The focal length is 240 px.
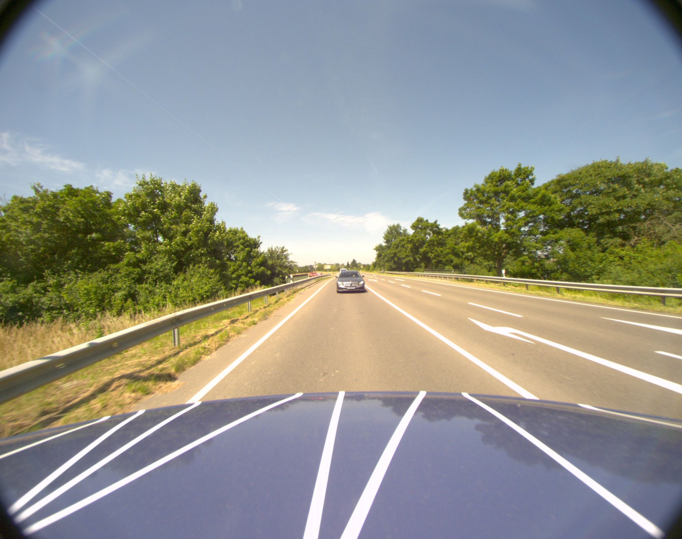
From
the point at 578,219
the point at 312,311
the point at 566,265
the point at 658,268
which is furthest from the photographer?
the point at 578,219

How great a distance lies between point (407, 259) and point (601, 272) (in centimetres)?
3436

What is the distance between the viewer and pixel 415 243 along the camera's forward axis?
115ft

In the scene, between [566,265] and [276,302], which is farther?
[566,265]

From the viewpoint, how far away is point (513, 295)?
41.6 ft

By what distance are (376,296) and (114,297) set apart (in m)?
12.9

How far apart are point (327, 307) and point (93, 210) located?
41.7 feet

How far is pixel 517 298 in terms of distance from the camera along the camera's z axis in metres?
11.6

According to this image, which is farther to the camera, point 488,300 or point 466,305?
point 488,300

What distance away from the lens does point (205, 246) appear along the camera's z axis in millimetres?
16286

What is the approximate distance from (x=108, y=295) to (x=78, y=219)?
4.40 metres

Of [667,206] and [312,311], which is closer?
[312,311]

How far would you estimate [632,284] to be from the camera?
36.1 ft

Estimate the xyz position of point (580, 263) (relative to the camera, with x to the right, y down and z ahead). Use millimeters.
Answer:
(13962, -502, 14058)

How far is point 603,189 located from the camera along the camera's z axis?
20.3m

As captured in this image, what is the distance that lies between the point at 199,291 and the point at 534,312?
49.3 feet

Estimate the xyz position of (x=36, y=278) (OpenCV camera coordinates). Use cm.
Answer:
(-1471, 29, 1153)

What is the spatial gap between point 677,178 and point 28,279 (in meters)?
39.3

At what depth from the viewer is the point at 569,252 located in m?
15.1

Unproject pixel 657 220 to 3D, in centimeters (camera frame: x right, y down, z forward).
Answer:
(2241, -363, 1705)

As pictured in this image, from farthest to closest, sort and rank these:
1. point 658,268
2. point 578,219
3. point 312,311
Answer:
point 578,219 > point 658,268 > point 312,311

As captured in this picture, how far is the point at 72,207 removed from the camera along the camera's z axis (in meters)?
12.1

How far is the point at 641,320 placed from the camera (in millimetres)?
6744
